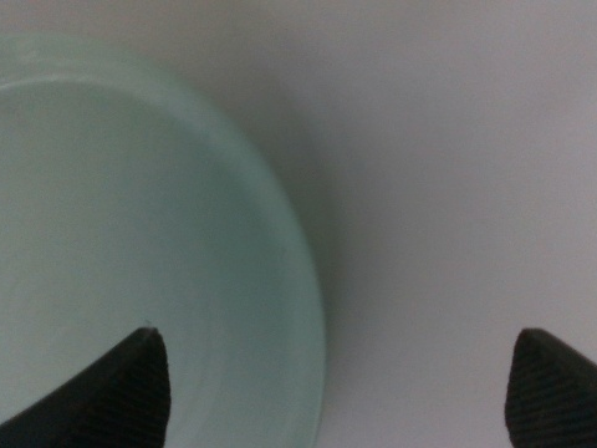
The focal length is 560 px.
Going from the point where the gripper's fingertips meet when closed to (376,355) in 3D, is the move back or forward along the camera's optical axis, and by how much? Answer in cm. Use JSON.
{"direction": "forward", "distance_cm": 6.4}

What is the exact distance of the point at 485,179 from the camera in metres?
0.174

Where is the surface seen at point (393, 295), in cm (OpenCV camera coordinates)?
(3.1, 2.3, 18.1)

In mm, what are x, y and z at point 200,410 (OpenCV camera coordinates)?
(-34, 64, 194)

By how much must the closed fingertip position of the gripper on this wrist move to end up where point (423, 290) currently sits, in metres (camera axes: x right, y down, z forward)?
(0.033, -0.011, 0.061)

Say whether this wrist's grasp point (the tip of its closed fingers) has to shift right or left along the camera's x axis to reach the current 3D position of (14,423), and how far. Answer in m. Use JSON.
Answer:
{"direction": "left", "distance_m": 0.048}

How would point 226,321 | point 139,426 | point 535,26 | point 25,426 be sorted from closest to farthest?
point 25,426, point 139,426, point 535,26, point 226,321

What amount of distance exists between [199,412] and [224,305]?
3.9cm

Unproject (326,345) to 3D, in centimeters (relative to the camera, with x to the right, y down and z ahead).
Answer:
(0.9, 4.0, 18.5)

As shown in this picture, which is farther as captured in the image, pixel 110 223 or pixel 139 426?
pixel 110 223

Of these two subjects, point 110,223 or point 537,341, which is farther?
point 110,223

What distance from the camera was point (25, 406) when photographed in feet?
0.667

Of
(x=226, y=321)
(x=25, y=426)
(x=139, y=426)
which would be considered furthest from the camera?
(x=226, y=321)

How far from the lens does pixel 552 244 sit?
17.3 cm

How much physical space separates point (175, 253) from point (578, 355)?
0.422 ft

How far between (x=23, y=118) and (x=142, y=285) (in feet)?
0.236

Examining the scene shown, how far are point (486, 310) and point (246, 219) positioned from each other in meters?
0.082

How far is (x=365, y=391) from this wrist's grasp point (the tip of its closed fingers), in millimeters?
72

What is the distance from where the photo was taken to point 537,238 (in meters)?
0.173

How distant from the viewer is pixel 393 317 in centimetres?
18.2

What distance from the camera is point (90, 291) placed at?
19.7 centimetres

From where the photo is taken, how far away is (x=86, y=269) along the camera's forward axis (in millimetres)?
196

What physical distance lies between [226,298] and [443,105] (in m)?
0.094

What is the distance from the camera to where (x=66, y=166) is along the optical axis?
0.642ft

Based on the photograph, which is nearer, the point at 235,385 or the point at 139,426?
the point at 139,426

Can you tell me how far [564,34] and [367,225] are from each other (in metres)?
0.082

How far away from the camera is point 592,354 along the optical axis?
17.2 centimetres
